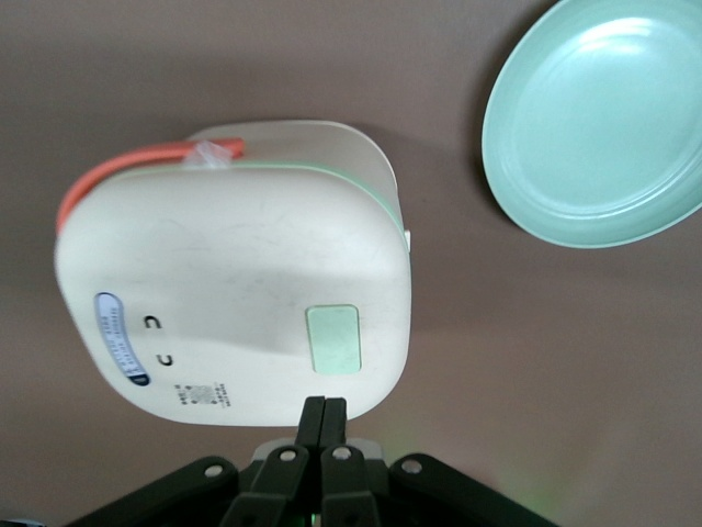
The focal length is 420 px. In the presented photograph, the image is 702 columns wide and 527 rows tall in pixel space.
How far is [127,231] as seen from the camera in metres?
0.194

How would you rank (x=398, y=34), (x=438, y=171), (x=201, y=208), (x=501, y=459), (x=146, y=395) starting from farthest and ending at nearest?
(x=501, y=459), (x=438, y=171), (x=398, y=34), (x=146, y=395), (x=201, y=208)

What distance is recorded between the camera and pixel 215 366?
0.228 metres

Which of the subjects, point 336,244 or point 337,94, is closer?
point 336,244

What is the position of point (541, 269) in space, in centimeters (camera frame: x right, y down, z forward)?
(17.4, 0.5, 39.5)

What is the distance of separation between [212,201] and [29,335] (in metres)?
0.433

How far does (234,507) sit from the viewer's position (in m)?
0.080

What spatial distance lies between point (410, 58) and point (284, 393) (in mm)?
252

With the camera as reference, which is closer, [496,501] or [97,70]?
[496,501]

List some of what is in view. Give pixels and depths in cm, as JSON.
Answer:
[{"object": "cooker", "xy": [236, 296], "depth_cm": 20.5}]

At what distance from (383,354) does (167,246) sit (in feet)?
0.393

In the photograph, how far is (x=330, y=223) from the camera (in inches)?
7.47

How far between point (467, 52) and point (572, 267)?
21.5 centimetres

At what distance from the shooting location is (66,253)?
203 millimetres

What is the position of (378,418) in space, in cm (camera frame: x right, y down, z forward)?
(2.8, 18.6, 50.9)

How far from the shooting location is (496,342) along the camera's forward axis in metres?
0.440

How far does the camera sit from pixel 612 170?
1.116ft

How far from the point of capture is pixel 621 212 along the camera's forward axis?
35.2 centimetres
